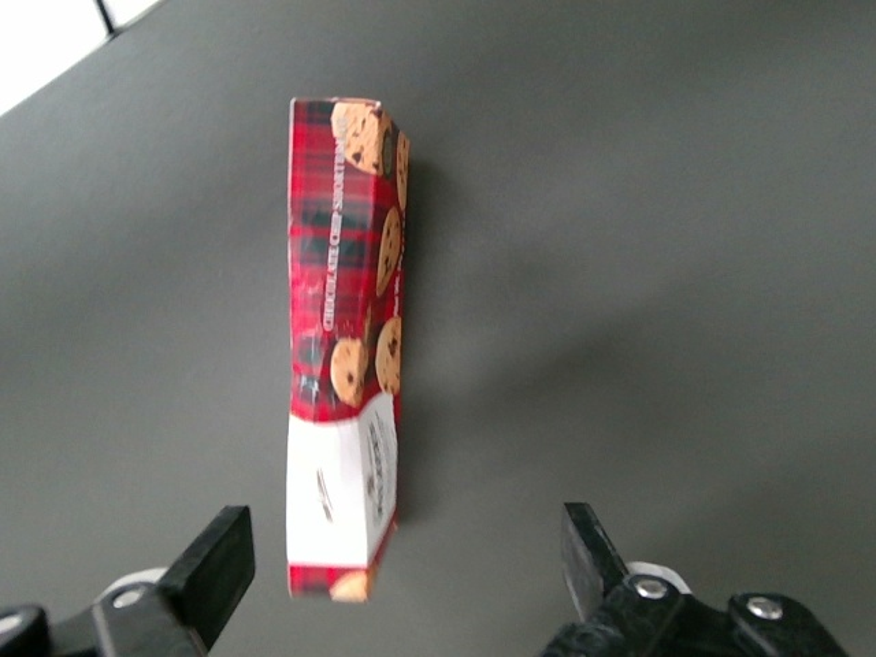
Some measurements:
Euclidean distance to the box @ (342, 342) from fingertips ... 0.096 meters
